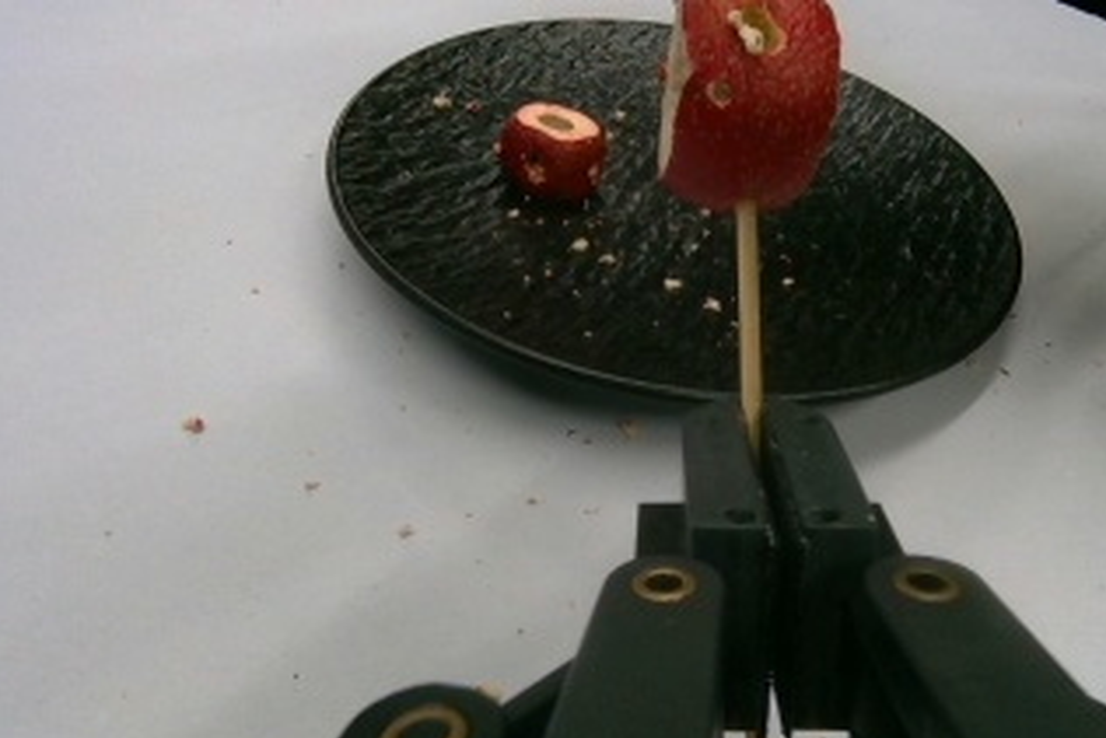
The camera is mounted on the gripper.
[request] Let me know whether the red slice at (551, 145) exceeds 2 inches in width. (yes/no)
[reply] no
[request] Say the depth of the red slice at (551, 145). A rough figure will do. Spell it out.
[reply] nine inches
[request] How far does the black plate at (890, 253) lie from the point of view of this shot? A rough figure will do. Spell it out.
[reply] nine inches
